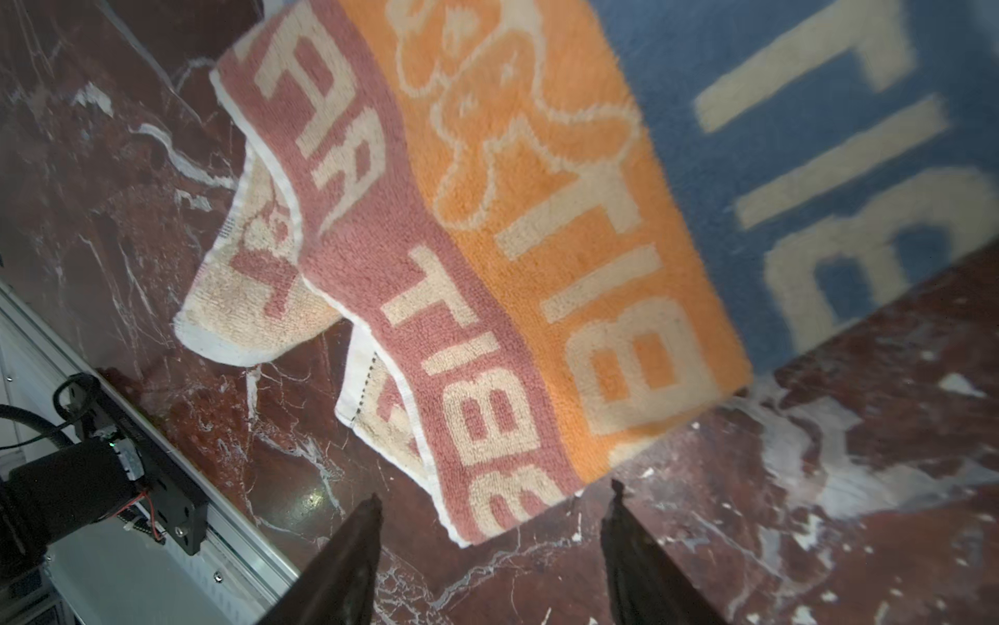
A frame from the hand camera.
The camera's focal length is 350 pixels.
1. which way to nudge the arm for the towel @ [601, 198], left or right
right
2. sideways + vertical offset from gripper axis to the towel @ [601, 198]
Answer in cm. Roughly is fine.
4 to the right, 7 up
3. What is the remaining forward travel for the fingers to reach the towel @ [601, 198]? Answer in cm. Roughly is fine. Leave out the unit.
5
